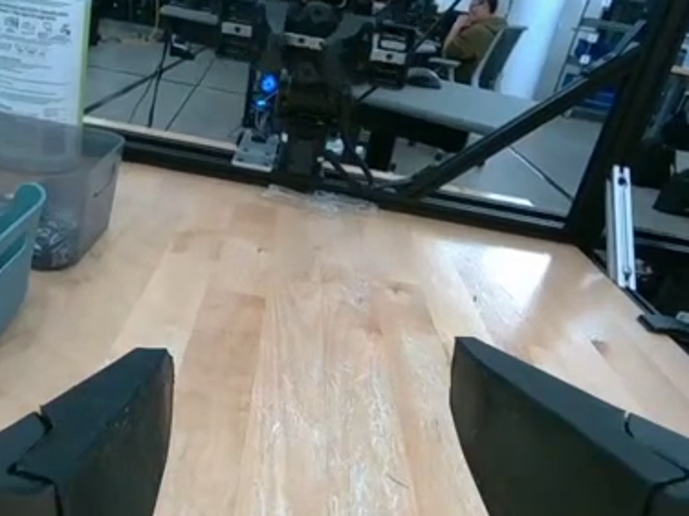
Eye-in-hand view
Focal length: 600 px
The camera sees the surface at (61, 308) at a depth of 0.393 m.
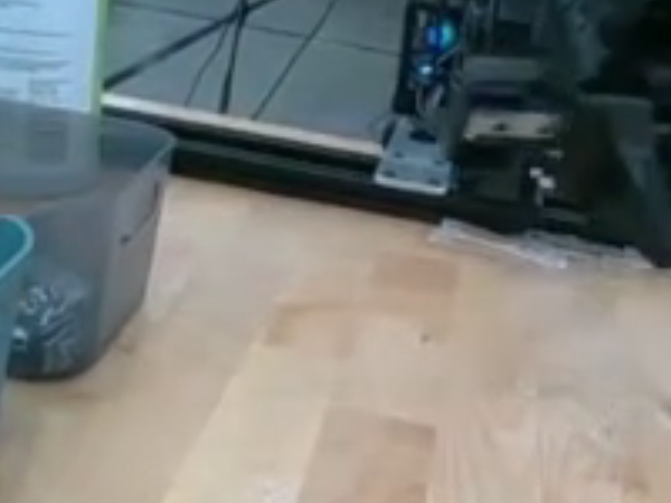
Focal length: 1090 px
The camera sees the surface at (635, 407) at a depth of 0.514 m.
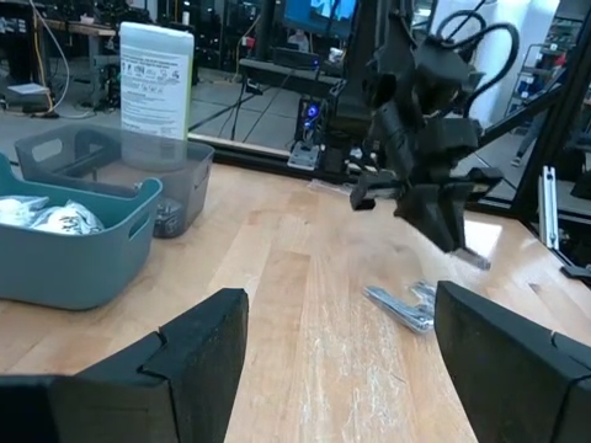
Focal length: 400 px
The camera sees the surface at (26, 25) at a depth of 3.635 m.
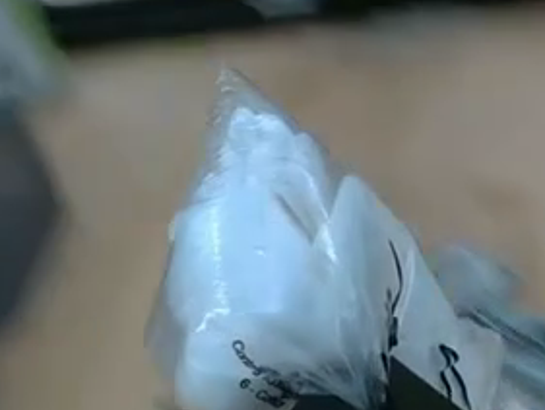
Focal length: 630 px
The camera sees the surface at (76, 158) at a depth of 0.491 m.
